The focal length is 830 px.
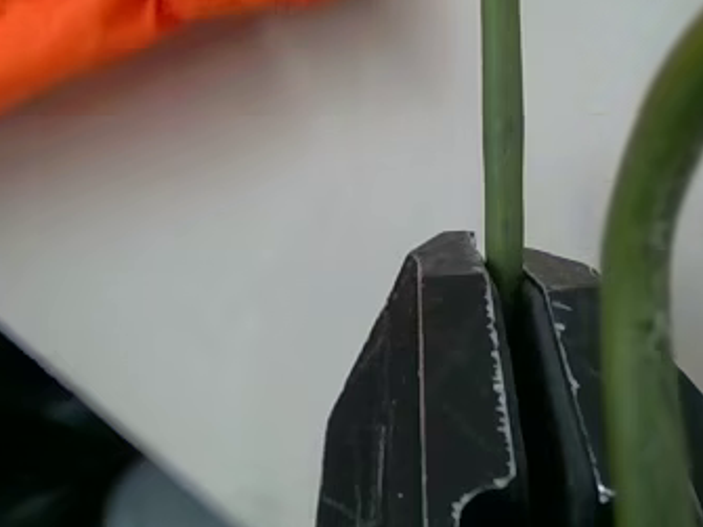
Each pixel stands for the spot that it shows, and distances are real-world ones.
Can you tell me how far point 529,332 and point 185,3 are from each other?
0.098m

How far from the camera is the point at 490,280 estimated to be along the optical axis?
0.245 feet

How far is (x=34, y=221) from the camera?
18.9 cm

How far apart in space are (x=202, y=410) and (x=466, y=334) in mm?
109

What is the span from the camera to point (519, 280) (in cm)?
7.9

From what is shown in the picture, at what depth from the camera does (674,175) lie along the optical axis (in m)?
0.058

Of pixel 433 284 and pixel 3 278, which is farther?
pixel 3 278

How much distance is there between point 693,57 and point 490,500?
36 mm

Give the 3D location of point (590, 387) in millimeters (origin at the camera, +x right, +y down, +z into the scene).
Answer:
(18, 9, 62)

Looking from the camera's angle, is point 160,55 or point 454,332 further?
point 160,55

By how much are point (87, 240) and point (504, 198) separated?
116 mm

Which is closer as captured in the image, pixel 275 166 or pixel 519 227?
pixel 519 227

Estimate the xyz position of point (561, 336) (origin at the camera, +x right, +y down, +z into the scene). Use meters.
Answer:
(0.017, 0.006, 0.066)

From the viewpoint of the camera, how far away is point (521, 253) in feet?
0.274

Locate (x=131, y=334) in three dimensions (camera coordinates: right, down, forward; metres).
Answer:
(-0.045, 0.014, 0.176)

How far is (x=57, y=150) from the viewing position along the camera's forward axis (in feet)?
0.611

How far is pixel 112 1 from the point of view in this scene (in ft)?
0.483

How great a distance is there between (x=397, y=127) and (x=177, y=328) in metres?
0.061

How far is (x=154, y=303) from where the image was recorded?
17.3 cm

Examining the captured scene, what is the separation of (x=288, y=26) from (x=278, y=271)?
4.7cm

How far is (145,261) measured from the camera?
0.174m
